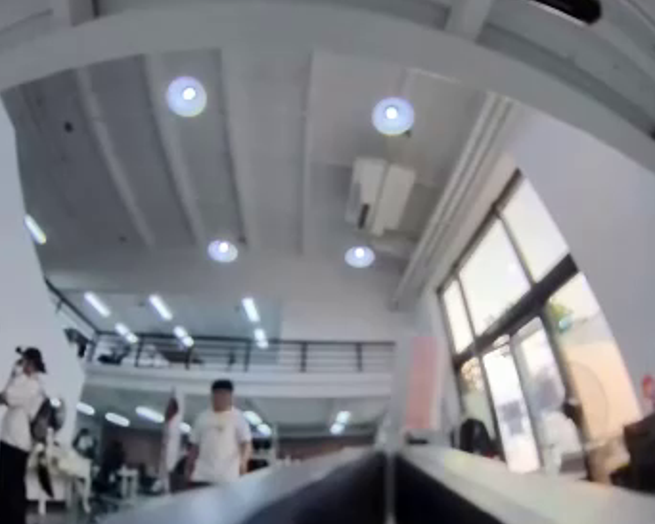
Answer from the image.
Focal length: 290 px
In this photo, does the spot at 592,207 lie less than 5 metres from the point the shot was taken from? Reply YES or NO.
YES
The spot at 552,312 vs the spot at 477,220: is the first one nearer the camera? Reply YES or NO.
YES
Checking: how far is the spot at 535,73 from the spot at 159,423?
9.37 metres
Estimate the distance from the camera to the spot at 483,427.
3.40 metres
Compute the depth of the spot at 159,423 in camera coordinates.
6.63 metres
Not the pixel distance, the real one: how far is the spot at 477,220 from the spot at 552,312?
2.23 metres
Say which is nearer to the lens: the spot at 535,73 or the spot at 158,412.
the spot at 535,73
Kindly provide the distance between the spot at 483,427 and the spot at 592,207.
3.36 metres
